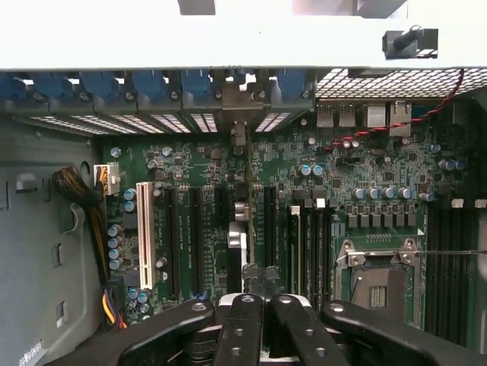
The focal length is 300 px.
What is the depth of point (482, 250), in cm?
26.3
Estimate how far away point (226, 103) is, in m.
0.139
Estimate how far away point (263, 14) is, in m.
0.257
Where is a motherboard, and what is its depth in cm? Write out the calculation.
Pixel: (330, 220)
Endpoints: (107, 216), (427, 220)
Apparent span = √((427 − 107)² + (220 − 216)²) = 320 px
True span ≈ 27.5 cm
Depth = focal length × true span ÷ apparent span = 300 × 27.5 ÷ 320 = 25.8 cm
